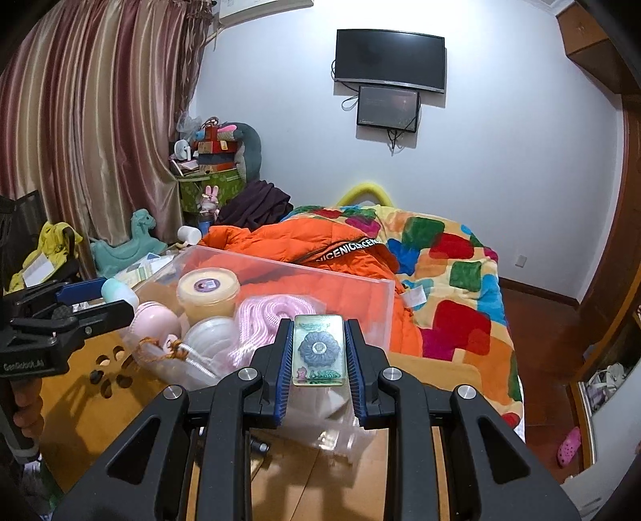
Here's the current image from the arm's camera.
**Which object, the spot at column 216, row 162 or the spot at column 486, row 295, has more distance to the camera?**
The spot at column 216, row 162.

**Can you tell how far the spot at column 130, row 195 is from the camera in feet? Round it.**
5 feet.

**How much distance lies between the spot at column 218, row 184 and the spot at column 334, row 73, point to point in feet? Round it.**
4 feet.

